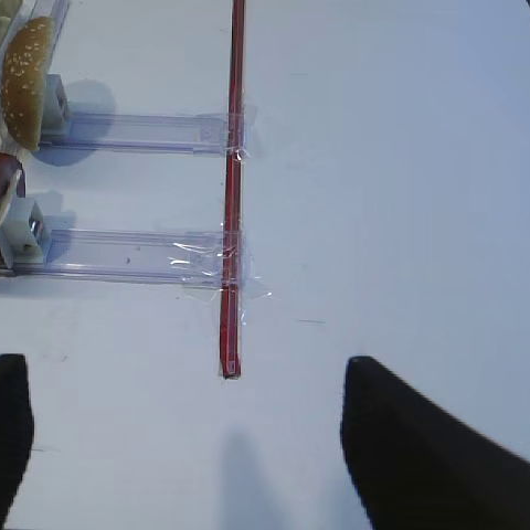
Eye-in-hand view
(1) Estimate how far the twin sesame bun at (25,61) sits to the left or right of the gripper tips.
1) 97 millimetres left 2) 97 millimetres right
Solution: 1)
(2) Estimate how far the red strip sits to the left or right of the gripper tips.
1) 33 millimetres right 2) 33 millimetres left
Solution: 1)
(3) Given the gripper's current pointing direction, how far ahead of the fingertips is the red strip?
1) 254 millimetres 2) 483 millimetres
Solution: 1)
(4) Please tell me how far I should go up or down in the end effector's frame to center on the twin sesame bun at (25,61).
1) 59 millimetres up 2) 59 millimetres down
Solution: 1)
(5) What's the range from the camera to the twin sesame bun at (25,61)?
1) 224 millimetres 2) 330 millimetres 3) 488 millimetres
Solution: 2)
